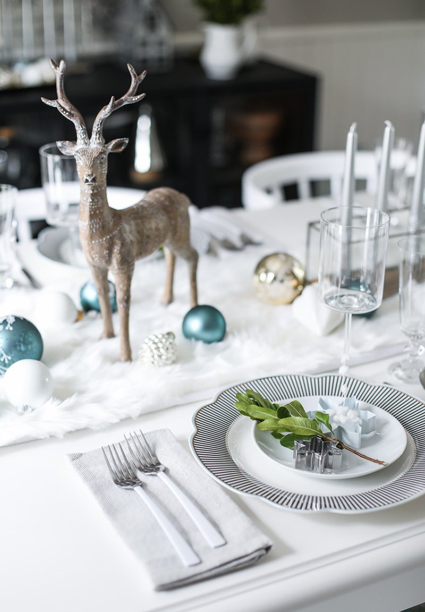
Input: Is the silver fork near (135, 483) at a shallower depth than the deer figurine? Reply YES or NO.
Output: YES.
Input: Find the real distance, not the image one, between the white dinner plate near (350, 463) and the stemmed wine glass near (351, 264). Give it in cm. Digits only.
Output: 25.9
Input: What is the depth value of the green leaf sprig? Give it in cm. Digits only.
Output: 107.2
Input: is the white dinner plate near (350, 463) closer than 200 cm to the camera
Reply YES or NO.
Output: YES.
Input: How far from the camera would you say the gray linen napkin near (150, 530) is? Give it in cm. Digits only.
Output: 98.7
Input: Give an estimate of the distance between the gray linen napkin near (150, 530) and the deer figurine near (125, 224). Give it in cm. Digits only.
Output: 43.1
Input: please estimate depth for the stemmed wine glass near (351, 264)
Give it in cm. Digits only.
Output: 121.5
